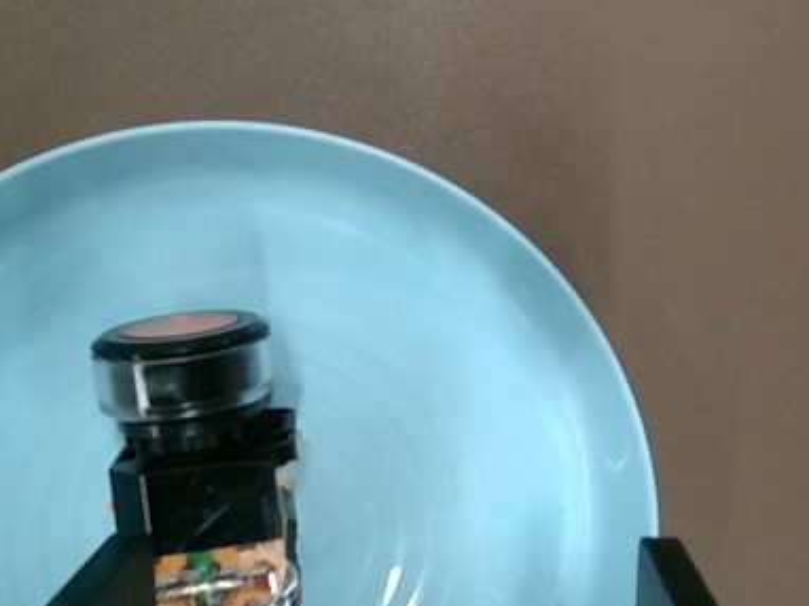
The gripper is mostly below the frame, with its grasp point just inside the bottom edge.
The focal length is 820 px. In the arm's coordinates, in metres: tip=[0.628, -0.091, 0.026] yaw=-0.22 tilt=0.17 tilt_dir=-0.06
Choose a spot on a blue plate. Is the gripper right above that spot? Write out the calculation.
Blue plate: pixel (475, 496)
Going straight down, the gripper lands at: (384, 536)
Error right in the picture: about 0.021 m
Error up in the picture: about 0.009 m
Picture right, in the arm's axes = (cos(yaw), sin(yaw)) = (cos(-0.22), sin(-0.22)) = (0.976, -0.218)
Picture up, in the arm's axes = (-sin(yaw), cos(yaw)) = (0.218, 0.976)
Move = error right * picture right + error up * picture up = 0.021 * (0.976, -0.218) + 0.009 * (0.218, 0.976) = (0.022, 0.004) m
Target = tip + move = (0.628, -0.091) + (0.022, 0.004) = (0.650, -0.087) m
Length of the move = sqrt(0.022^2 + 0.004^2) = 0.022 m
Lined up (within 0.02 m)? 0.022 >= 0.02, so no
